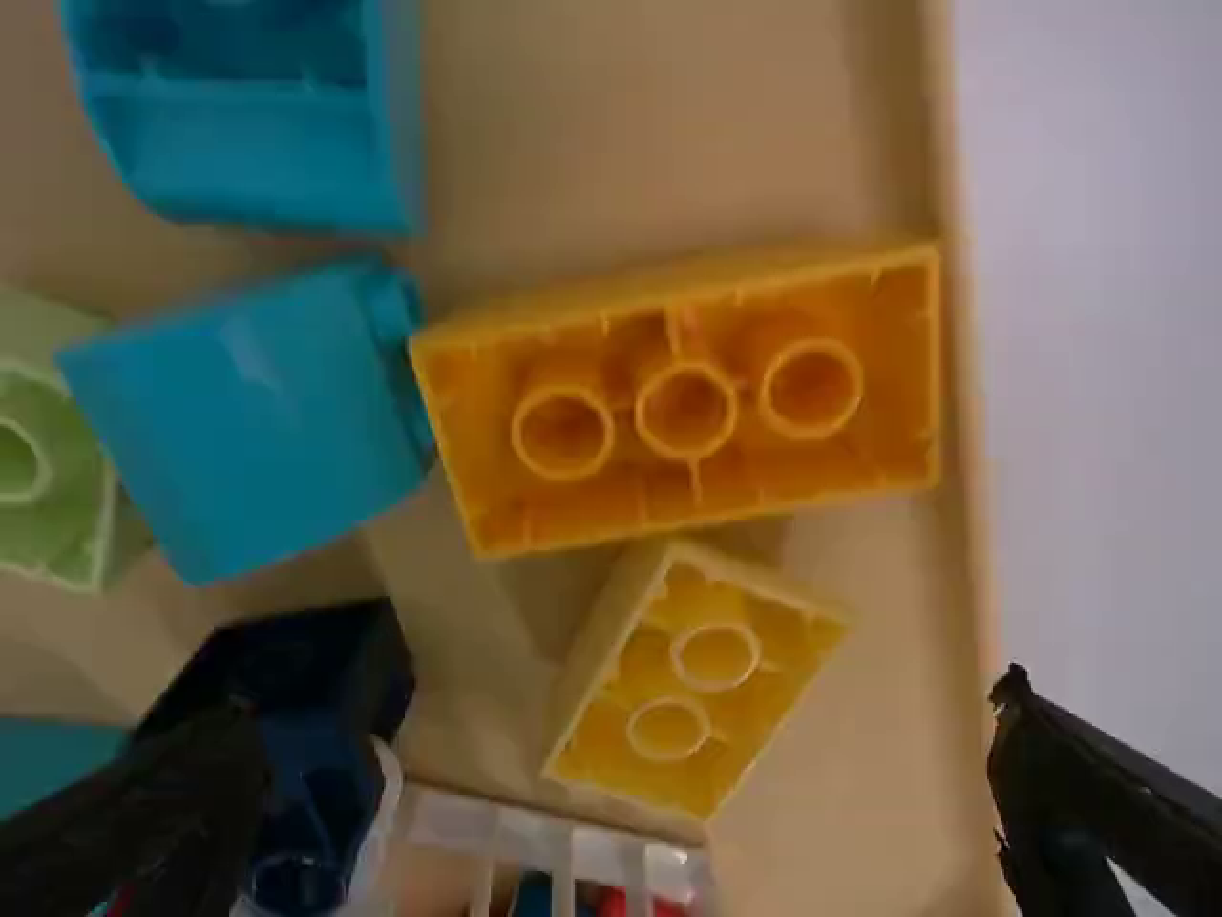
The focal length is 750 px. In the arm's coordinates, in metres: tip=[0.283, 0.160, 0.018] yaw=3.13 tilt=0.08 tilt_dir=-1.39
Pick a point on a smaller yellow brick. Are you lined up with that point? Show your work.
Smaller yellow brick: pixel (716, 694)
Where the gripper would land: (632, 633)
Gap right in the image ≈ 0.014 m
Gap up in the image ≈ -0.014 m
Image right, in the arm's axes = (cos(yaw), sin(yaw)) = (cos(3.13), sin(3.13)) = (-1.000, 0.012)
Image up, in the arm's axes = (-sin(yaw), cos(yaw)) = (-0.012, -1.000)
Move = gap right · image right + gap up · image up = 0.014 · (-1.000, 0.012) + (-0.014) · (-0.012, -1.000) = (-0.014, 0.014) m
Target = tip + move = (0.283, 0.160) + (-0.014, 0.014) = (0.269, 0.174) m
Length of the move = √((-0.014)² + 0.014²) = 0.01980 m
Lined up (within 0.02 m)? 0.01980 < 0.02, so yes
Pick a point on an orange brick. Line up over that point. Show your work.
Orange brick: pixel (867, 365)
Where the gripper would land: (632, 633)
Gap right in the image ≈ 0.032 m
Gap up in the image ≈ 0.042 m
Image right, in the arm's axes = (cos(yaw), sin(yaw)) = (cos(3.13), sin(3.13)) = (-1.000, 0.012)
Image up, in the arm's axes = (-sin(yaw), cos(yaw)) = (-0.012, -1.000)
Move = gap right · image right + gap up · image up = 0.032 · (-1.000, 0.012) + 0.042 · (-0.012, -1.000) = (-0.033, -0.042) m
Target = tip + move = (0.283, 0.160) + (-0.033, -0.042) = (0.250, 0.118) m
Length of the move = √((-0.033)² + (-0.042)²) = 0.053 m
Lined up before moving (within 0.02 m)? 0.053 ≥ 0.02, so no
